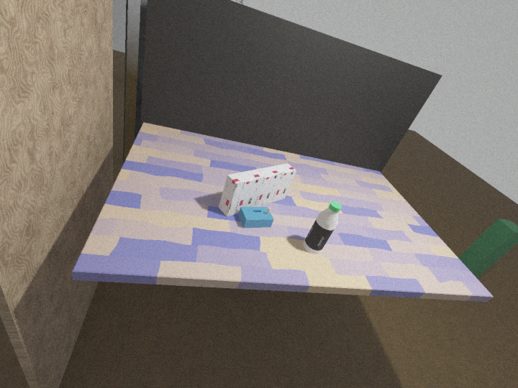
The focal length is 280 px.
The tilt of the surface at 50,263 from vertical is 0 degrees.
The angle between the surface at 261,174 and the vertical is 88 degrees.
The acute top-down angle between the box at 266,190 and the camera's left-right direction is 41 degrees.
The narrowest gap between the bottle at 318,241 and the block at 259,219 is 10.3 centimetres.
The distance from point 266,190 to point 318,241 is 21.8 centimetres.
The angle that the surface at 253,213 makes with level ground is 2 degrees.
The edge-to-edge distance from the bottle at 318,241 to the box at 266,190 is 17.4 centimetres.
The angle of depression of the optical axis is 33 degrees.
